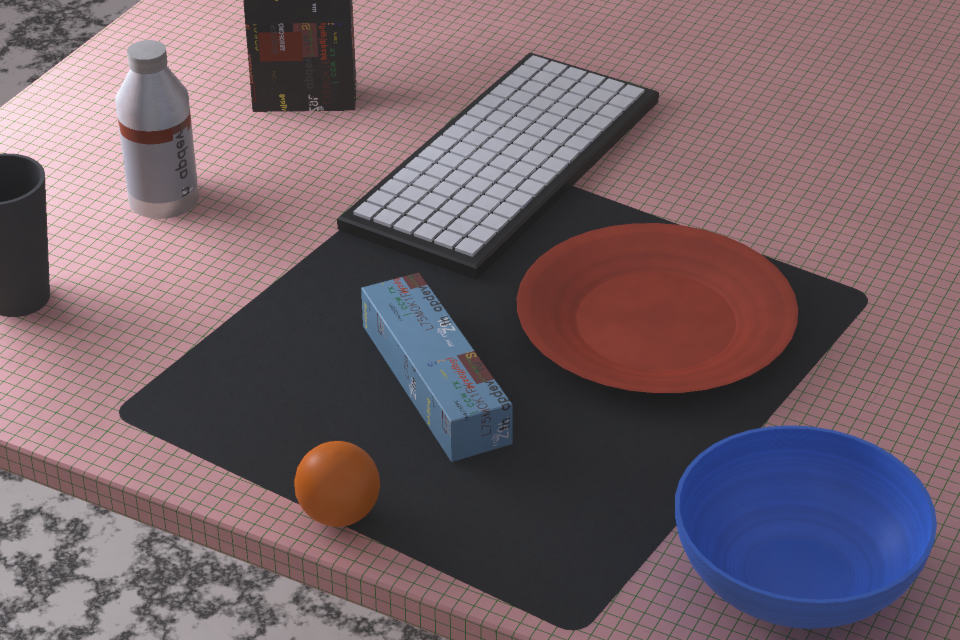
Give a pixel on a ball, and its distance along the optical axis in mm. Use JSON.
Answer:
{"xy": [337, 483], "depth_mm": 1384}

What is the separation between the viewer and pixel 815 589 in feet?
4.483

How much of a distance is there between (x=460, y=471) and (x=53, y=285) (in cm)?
38.3

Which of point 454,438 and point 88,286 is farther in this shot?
point 88,286

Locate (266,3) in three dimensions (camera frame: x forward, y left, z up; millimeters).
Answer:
(1769, 178, 264)

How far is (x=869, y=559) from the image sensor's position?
4.534ft

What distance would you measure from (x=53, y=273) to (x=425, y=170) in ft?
1.020

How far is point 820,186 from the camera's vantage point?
1.739 m

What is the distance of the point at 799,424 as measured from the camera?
1.502 metres

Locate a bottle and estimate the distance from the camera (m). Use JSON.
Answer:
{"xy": [156, 135], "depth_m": 1.659}

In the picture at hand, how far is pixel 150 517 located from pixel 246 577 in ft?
3.317

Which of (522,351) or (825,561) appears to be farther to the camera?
(522,351)

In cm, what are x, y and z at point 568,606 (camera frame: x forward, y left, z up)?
(136.0, -5.7, -18.4)

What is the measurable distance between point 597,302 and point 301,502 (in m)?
0.323

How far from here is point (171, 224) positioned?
66.96 inches

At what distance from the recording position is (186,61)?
74.87 inches

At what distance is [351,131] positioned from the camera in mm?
1809

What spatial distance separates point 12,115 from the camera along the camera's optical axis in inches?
72.10
